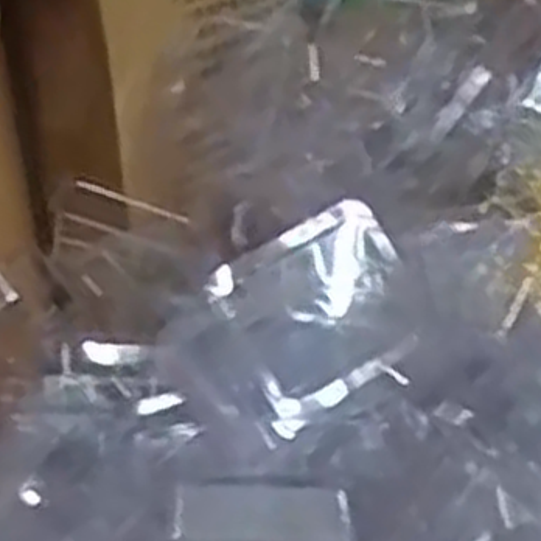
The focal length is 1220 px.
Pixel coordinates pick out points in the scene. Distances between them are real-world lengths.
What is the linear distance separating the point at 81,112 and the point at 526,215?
0.26 meters

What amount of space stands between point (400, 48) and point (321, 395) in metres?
0.21

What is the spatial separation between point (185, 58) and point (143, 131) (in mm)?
49

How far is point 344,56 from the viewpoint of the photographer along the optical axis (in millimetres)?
646

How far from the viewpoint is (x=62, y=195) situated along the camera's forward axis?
0.66 metres

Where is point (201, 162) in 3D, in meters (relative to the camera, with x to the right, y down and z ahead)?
(-0.039, -0.061, 0.682)

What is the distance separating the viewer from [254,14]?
0.70 metres

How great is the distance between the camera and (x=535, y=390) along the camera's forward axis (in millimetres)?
499

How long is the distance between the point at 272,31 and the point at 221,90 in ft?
0.14

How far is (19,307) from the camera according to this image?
0.64 m

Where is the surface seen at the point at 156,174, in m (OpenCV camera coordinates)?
(-0.063, -0.053, 0.668)

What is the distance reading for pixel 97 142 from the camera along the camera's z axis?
0.65 m

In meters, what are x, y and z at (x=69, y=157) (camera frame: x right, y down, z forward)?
(-0.111, -0.062, 0.665)

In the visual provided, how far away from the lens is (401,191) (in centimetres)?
62.8

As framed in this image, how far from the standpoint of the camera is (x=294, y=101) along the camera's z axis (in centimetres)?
63.1

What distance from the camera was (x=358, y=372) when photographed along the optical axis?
54.6 cm
